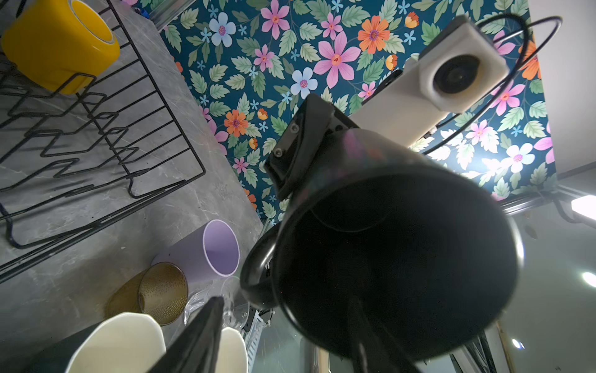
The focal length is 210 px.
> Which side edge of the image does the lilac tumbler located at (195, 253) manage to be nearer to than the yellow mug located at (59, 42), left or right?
right
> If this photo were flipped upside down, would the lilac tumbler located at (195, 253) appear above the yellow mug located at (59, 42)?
yes
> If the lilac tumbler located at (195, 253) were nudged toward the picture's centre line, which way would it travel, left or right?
right
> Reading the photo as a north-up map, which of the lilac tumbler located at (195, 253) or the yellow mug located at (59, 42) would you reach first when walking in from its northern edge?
the yellow mug
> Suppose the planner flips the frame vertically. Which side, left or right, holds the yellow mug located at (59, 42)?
left
